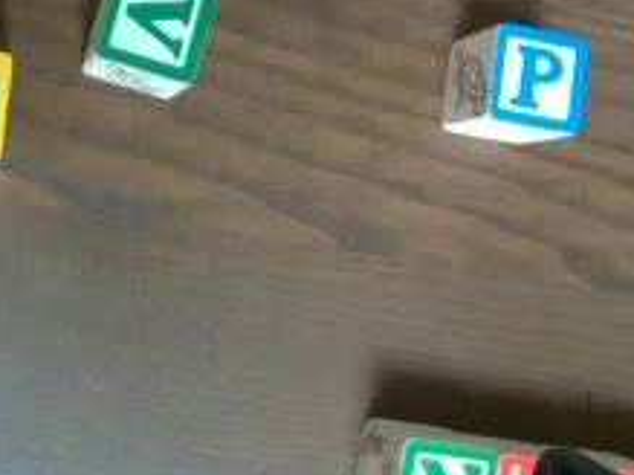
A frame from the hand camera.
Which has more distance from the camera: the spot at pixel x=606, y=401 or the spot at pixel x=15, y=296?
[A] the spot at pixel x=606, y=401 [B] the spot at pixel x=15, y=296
[A] the spot at pixel x=606, y=401
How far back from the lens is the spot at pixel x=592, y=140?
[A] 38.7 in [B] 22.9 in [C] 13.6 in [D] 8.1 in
[C] 13.6 in
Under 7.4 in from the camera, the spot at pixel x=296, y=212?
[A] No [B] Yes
[A] No
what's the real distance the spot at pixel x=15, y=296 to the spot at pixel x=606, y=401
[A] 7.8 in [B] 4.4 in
[A] 7.8 in
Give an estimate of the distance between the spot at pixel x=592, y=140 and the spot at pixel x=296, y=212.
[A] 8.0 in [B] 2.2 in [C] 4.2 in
[C] 4.2 in
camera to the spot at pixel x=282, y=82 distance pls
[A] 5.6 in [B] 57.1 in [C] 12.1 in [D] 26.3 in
[C] 12.1 in
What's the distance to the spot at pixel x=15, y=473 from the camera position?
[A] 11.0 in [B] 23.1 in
[A] 11.0 in
